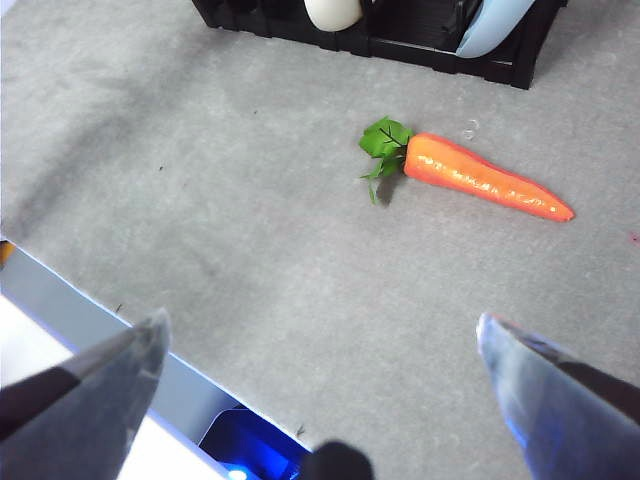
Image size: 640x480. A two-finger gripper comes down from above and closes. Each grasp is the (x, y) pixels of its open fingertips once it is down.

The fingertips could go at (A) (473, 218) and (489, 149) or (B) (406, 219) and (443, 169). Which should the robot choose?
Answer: A

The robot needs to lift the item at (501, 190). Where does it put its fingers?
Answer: [[473, 211], [496, 160]]

